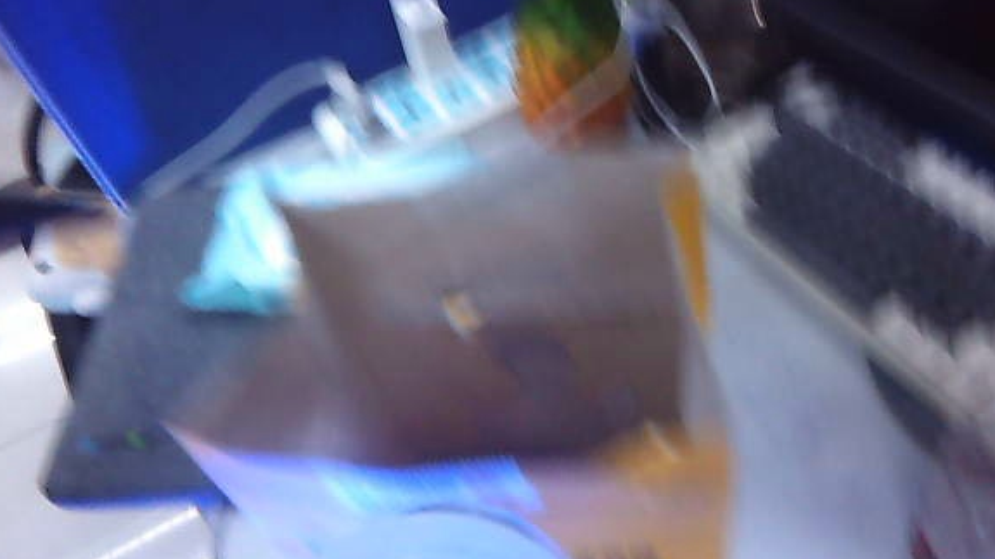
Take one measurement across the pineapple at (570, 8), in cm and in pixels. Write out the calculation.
True size ≈ 7.4 cm
Endpoints: (520, 9), (615, 8)
Apparent size = √((615 - 520)² + (9 - 8)²) = 95 px
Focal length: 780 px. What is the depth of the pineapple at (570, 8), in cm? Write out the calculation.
Depth = focal length · true size / apparent size = 780 · 7.4 / 95 = 60.8 cm
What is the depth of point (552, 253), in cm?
28.2
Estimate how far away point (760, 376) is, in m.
0.53
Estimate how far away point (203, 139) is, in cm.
68.9
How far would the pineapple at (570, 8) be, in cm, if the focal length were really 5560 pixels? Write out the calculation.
Depth = focal length · true size / apparent size = 5560 · 7.4 / 95 = 433.1 cm
